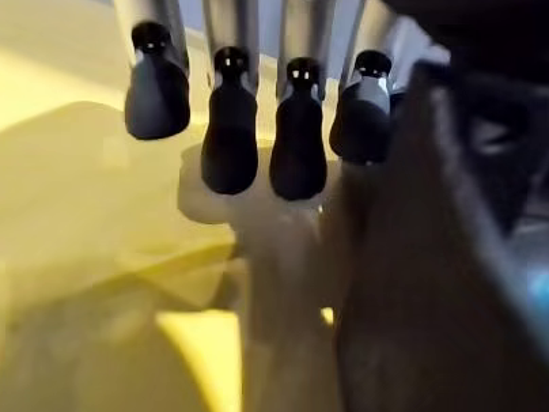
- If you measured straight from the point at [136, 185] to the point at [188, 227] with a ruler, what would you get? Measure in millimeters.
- 17 mm
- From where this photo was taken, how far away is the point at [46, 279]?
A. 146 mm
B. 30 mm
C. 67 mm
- C.
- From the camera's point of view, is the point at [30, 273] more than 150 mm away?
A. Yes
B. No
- B.
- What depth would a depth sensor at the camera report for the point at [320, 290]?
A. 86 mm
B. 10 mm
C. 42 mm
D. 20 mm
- A.
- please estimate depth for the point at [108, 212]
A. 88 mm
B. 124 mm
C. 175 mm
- A.
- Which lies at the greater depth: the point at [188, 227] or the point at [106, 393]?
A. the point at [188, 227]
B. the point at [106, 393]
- A.
